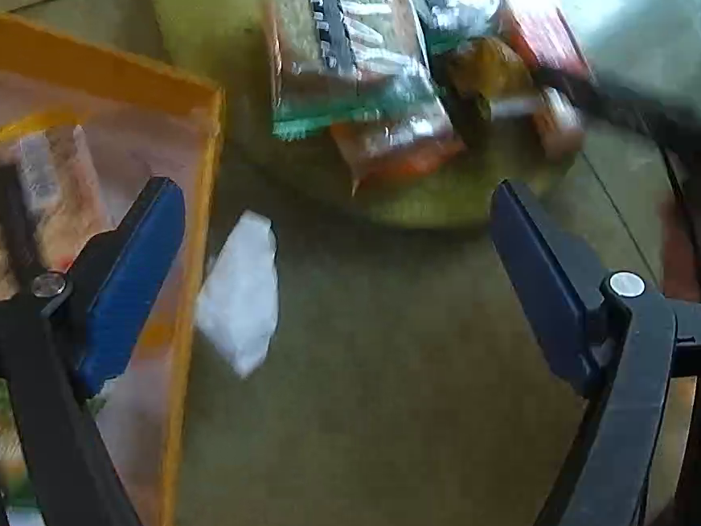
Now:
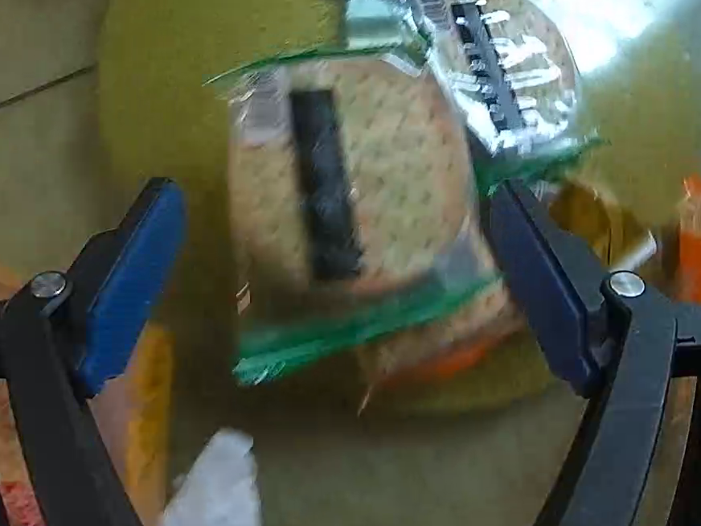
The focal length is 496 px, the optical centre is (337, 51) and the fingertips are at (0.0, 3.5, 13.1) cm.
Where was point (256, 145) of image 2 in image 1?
out of view
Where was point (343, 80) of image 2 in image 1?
out of view
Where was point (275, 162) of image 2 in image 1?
out of view
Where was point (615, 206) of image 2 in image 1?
[514, 61]
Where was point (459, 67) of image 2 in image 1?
out of view
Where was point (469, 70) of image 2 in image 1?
out of view
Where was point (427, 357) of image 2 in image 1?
[397, 148]
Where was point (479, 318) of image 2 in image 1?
[431, 126]
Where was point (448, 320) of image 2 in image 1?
[409, 123]
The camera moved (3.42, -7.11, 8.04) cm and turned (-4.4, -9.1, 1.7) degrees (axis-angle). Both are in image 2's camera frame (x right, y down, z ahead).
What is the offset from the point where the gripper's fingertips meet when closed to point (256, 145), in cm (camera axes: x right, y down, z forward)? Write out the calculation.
Same point in image 1: out of view, so can't triangulate
Estimated depth ≈ 13.9 cm
Right of the camera = (x - centre x) * depth / focal length = (256 - 337) * 13.9 / 496 = -2.3 cm
Down from the camera = (y - centre y) * depth / focal length = (145 - 51) * 13.9 / 496 = 2.6 cm
Offset = (right, down, depth) - fingertips = (-2.3, 2.6, 13.9) - (0.0, 3.5, 13.1) = (-2.3, -0.9, 0.8) cm
Between the fingers? maybe
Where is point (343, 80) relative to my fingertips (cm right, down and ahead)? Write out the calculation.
Same point in image 1: out of view, so can't triangulate
Estimated depth ≈ 15.2 cm
Right of the camera = (x - centre x) * depth / focal length = (343 - 337) * 15.2 / 496 = 0.2 cm
Down from the camera = (y - centre y) * depth / focal length = (80 - 51) * 15.2 / 496 = 0.9 cm
Offset = (right, down, depth) - fingertips = (0.2, 0.9, 15.2) - (0.0, 3.5, 13.1) = (0.2, -2.6, 2.1) cm
Between the fingers? no
